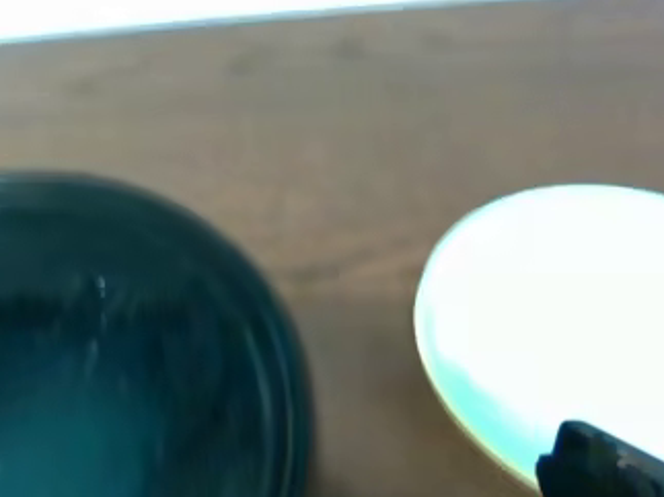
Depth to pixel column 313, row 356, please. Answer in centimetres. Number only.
35.7
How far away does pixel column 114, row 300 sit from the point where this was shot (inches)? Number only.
14.4
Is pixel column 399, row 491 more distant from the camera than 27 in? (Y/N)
N
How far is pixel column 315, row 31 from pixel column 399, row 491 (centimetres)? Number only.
42.3
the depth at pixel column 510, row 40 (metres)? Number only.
0.598
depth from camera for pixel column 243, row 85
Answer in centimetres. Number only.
53.9
